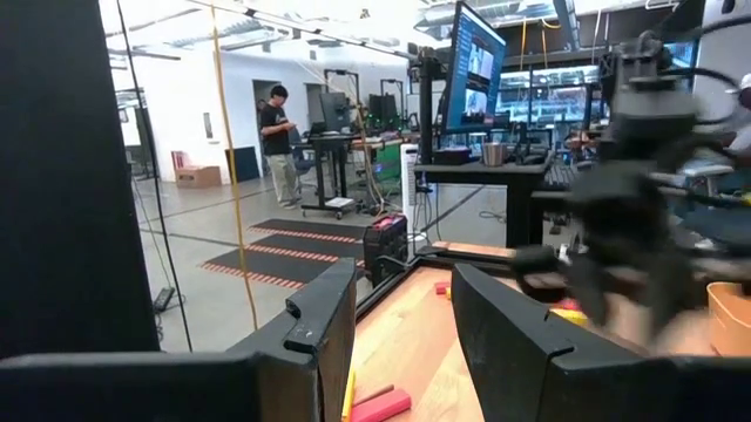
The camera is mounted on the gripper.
[request] How far up or down in the gripper frame must the TCP shift to be aligned with the red block near [392, 403] in cm? Roughly is fine. Format: JSON Positive means down.
[reply] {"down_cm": 29}
[request] Tool tip moves 50 centimeters along its heading. Still short of the red block near [392, 403] afterwards? Format: JSON
[reply] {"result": false}
